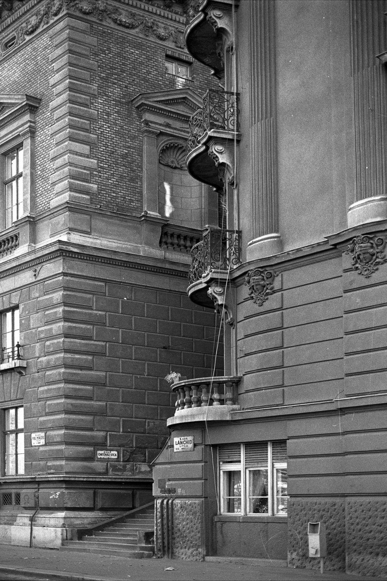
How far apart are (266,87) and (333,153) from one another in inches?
117

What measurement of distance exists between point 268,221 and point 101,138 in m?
10.2

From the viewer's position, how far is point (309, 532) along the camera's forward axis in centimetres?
1898

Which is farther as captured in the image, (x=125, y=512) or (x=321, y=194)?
(x=125, y=512)

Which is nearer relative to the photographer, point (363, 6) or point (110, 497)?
point (363, 6)

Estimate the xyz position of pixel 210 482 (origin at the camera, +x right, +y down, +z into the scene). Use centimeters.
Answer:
(41, 467, 2273)

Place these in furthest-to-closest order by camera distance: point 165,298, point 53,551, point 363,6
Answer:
point 165,298 → point 53,551 → point 363,6

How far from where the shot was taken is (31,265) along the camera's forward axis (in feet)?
98.8

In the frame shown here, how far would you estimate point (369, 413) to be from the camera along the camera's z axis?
19.1 m

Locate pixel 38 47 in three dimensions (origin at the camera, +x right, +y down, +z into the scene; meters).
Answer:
(-5.26, -8.25, 31.77)

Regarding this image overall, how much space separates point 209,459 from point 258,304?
4.01 m

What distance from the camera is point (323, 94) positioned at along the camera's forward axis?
21359 mm

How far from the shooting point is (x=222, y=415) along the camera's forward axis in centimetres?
2247

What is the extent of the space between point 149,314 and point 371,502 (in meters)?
13.3

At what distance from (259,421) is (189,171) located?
25.4 feet

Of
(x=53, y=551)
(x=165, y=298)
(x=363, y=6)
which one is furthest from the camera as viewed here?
(x=165, y=298)

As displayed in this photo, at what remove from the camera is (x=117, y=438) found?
29219 millimetres

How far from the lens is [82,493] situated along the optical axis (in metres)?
28.1

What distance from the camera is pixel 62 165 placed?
29703mm

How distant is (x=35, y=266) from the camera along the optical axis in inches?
1178

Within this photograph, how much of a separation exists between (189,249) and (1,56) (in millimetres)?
9950

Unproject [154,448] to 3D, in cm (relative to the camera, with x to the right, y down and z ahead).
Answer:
(-125, 509, 3014)

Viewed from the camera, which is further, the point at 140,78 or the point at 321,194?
the point at 140,78
